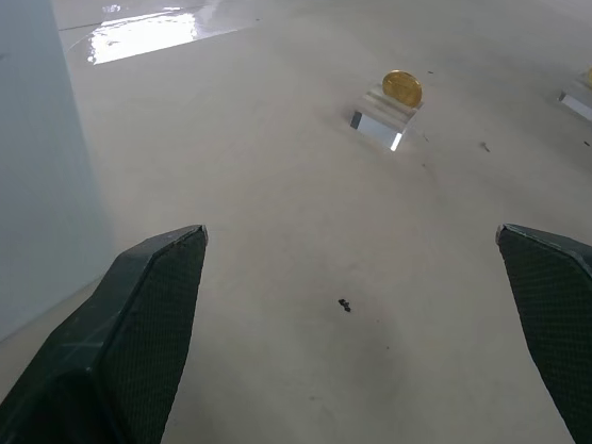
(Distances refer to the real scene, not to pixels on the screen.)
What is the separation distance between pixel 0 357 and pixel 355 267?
0.367 ft

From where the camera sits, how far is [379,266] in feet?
0.53

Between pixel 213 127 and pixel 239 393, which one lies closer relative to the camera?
pixel 239 393

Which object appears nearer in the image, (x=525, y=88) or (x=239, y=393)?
(x=239, y=393)

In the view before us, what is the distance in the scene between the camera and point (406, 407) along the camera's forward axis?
12.6cm

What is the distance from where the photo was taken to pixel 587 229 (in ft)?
0.65

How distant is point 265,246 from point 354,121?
0.304 ft

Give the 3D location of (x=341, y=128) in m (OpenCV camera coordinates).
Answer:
(0.023, -0.048, 0.215)

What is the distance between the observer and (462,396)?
128 millimetres

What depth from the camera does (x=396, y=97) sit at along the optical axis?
8.62 inches

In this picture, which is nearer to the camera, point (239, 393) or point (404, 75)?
point (239, 393)

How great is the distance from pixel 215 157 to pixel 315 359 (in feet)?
0.32

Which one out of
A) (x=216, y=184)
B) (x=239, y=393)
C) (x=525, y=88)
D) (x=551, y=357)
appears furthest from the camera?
(x=525, y=88)

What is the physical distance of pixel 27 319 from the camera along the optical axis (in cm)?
11.9

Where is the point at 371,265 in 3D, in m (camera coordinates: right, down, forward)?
(0.029, 0.017, 0.161)

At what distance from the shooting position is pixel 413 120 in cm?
23.1

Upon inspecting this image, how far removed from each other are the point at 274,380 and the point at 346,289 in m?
0.04

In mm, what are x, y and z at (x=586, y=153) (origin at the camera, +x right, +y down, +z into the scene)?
(176, -41, 244)

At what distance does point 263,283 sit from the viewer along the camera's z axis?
0.485 ft

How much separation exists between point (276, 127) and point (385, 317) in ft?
0.35

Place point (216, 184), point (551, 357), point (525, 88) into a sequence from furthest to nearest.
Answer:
point (525, 88), point (216, 184), point (551, 357)

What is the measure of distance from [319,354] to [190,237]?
0.06m

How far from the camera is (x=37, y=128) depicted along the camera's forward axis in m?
0.10
